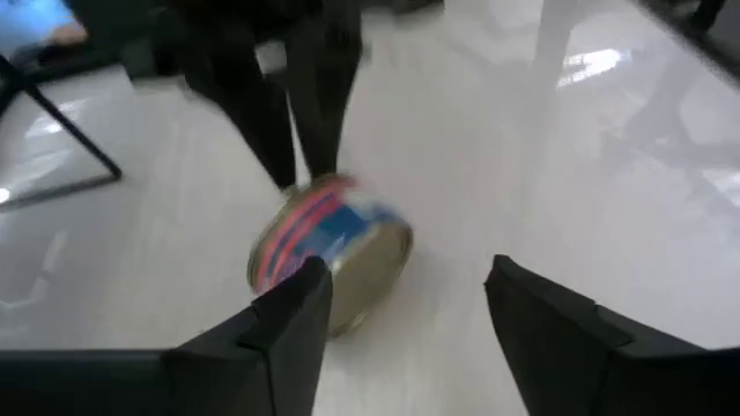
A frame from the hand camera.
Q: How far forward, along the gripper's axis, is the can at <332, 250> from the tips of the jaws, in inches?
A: 2.2
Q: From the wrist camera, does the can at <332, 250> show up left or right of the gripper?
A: left
